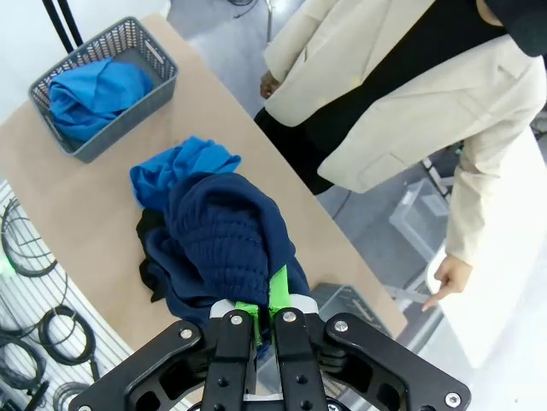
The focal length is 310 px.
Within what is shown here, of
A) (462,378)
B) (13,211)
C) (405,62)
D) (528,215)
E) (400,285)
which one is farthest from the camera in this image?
(400,285)

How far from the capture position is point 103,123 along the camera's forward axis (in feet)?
1.889

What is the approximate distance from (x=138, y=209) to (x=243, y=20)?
1.630 m

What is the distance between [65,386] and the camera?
689mm

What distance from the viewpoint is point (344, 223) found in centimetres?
185.5

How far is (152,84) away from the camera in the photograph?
69.6 cm

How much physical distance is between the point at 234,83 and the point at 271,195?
1.180 metres

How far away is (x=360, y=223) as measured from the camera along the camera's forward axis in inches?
74.40

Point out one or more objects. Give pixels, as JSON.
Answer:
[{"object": "navy garment", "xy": [220, 236]}]

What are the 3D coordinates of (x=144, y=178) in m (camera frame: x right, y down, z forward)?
(-0.274, -0.072, 0.621)

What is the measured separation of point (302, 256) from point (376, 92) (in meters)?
0.432

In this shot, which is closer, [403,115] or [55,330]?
[403,115]

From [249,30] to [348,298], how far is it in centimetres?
172.7

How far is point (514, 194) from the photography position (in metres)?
1.124

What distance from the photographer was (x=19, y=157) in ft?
1.935

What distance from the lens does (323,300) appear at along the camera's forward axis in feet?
2.249

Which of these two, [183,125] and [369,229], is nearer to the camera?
[183,125]

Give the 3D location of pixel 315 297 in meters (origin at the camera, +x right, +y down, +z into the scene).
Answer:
(0.101, 0.203, 0.730)
